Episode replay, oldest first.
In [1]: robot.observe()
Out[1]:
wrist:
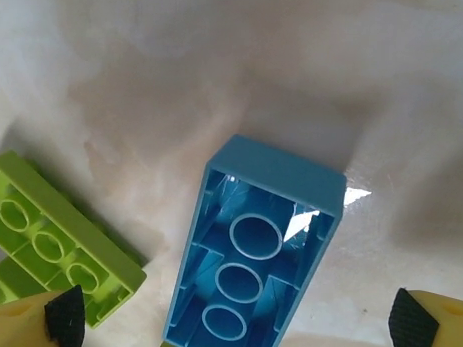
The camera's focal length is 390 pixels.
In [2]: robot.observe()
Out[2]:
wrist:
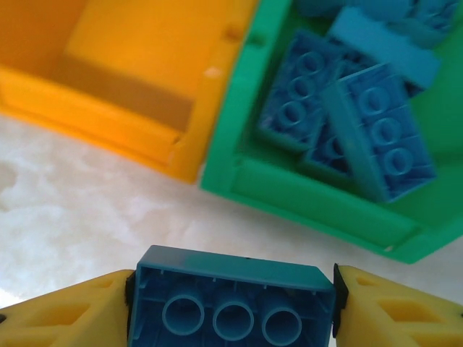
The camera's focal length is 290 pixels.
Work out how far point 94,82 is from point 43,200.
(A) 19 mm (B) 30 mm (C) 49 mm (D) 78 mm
(D) 78 mm
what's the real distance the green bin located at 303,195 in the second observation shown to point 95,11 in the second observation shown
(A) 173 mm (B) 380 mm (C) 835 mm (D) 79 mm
(A) 173 mm
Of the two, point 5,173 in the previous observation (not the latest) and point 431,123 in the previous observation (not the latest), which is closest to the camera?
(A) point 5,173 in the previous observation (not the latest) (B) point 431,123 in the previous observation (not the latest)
(B) point 431,123 in the previous observation (not the latest)
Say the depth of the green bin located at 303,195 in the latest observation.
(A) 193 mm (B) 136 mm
(B) 136 mm
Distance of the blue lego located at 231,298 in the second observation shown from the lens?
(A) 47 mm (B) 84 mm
(B) 84 mm
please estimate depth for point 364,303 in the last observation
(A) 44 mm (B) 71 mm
(B) 71 mm
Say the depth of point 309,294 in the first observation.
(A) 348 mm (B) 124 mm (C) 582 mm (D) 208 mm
(B) 124 mm
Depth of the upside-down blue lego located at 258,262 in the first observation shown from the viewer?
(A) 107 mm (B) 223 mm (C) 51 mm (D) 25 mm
(A) 107 mm
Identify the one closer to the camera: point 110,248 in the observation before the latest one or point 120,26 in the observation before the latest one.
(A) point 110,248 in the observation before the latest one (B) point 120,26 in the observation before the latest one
(B) point 120,26 in the observation before the latest one
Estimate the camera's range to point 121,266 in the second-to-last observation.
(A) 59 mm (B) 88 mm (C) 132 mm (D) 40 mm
(C) 132 mm
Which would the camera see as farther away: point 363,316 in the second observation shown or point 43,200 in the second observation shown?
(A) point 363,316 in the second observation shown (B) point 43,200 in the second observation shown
(B) point 43,200 in the second observation shown
